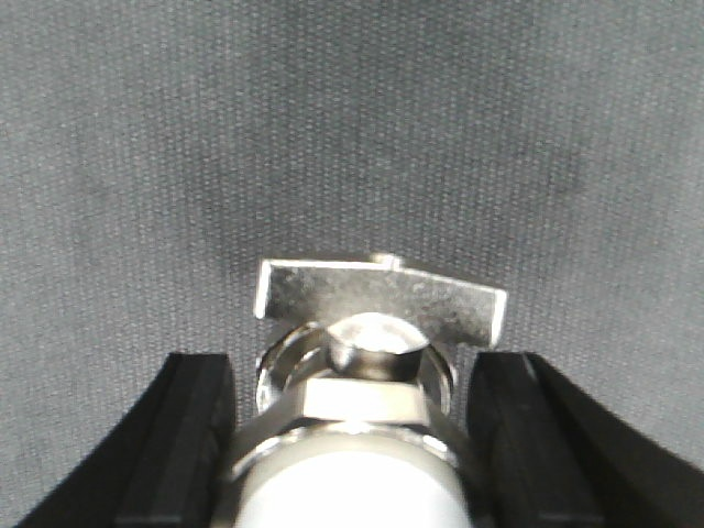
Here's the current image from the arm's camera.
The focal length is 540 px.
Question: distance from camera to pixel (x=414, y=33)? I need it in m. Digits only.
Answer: 0.134

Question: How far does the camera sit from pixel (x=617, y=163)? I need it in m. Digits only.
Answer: 0.140

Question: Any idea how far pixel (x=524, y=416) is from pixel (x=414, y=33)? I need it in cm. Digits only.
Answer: 9.2

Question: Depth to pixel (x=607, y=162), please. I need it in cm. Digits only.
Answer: 14.0

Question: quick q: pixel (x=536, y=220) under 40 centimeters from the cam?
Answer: yes

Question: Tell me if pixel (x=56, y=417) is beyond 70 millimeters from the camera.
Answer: yes

